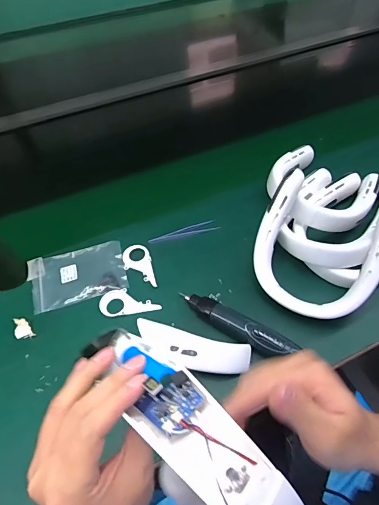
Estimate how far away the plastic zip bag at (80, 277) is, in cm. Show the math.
Edge pixels: (31, 290), (124, 267)
Actual size ≈ 16.2 cm
Size in the image = √((124 − 31)² + (290 − 267)²) = 96 px
Focal length ≈ 360 px
Depth = focal length × actual size ÷ size in the image = 360 × 16.2 ÷ 96 = 60.8 cm
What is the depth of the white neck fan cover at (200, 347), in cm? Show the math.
Edge pixels: (139, 334), (250, 362)
Actual size ≈ 16.5 cm
Size in the image = √((250 − 139)² + (362 − 334)²) = 114 px
Depth = focal length × actual size ÷ size in the image = 360 × 16.5 ÷ 114 = 52.1 cm
